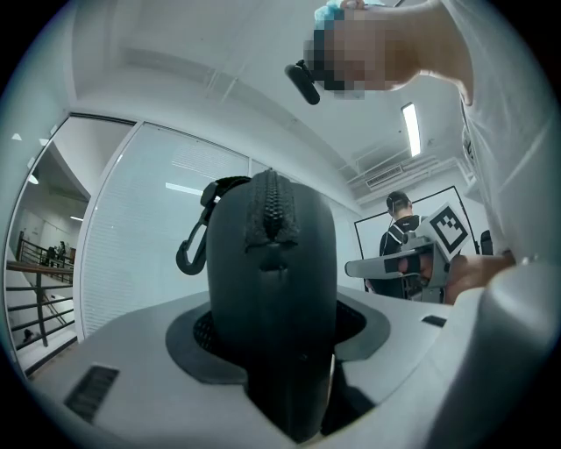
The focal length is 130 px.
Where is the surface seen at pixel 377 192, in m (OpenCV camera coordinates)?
(2.582, -0.826, 3.056)

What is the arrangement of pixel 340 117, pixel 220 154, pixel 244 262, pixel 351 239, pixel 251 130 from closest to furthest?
pixel 244 262 < pixel 220 154 < pixel 251 130 < pixel 340 117 < pixel 351 239

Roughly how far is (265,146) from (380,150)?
279.0cm

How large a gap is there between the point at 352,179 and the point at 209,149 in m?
3.670

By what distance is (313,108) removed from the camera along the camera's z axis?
1.686 metres

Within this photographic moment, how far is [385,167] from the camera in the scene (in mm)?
2865

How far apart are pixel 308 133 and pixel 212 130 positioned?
1863 millimetres

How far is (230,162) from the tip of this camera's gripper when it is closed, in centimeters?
135.0

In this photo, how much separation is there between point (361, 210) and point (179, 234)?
14.497ft

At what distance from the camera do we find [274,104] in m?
1.708

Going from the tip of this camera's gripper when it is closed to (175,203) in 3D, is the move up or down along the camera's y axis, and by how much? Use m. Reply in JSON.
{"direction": "up", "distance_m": 0.194}

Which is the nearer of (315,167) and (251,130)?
(251,130)

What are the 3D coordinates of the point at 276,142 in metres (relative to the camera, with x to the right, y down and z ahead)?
(-0.073, -1.218, 1.812)

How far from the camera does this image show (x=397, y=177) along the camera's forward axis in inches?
102.03

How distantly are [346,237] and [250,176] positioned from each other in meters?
2.072

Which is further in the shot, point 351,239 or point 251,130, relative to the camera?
point 351,239

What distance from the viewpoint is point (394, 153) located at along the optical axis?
247.1 centimetres

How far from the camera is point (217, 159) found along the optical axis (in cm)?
109.7

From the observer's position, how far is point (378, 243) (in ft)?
4.305

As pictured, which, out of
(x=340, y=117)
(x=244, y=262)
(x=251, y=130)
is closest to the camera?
(x=244, y=262)

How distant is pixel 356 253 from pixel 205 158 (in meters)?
2.971

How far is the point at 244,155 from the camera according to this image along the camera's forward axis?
131.8cm

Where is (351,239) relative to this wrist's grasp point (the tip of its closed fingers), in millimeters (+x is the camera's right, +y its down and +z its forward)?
(1462, 297, 2443)

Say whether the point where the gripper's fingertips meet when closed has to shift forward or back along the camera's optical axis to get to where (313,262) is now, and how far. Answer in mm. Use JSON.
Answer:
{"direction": "back", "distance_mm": 34}

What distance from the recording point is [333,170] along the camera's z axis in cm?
309.3

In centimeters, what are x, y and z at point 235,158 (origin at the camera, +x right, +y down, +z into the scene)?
(-47.2, -66.7, 123.6)
